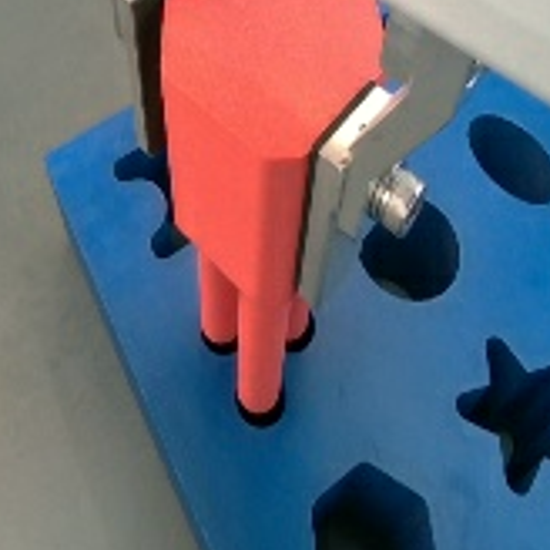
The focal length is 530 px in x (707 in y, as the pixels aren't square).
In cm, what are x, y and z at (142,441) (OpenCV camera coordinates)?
(-6.0, 5.7, 23.2)

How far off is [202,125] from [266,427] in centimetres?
10.0

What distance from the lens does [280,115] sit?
114 mm

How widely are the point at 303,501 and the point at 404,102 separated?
0.11 meters

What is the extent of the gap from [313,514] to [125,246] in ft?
0.37

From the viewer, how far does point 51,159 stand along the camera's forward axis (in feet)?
0.78

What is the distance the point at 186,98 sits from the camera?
11.7cm

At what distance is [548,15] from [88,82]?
1.031ft

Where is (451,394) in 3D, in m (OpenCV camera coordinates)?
(0.064, 0.033, 0.199)

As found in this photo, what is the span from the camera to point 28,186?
0.29 metres

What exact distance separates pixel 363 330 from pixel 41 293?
165 mm

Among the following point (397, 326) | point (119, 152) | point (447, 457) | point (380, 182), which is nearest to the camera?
point (380, 182)

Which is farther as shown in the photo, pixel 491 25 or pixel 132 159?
pixel 132 159

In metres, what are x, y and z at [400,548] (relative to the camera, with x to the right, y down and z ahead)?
(0.048, 0.079, 0.203)

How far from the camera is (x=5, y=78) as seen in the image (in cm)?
33.0

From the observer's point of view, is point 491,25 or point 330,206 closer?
point 491,25

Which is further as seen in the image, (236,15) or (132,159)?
(132,159)

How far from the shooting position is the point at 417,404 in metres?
0.20

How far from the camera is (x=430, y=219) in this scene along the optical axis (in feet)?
0.79

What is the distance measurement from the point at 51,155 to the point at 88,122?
83 millimetres

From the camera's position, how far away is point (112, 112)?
12.64 inches

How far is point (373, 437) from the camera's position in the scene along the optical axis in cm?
18.9

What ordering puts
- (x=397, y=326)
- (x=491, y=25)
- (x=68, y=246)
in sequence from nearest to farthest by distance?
1. (x=491, y=25)
2. (x=397, y=326)
3. (x=68, y=246)
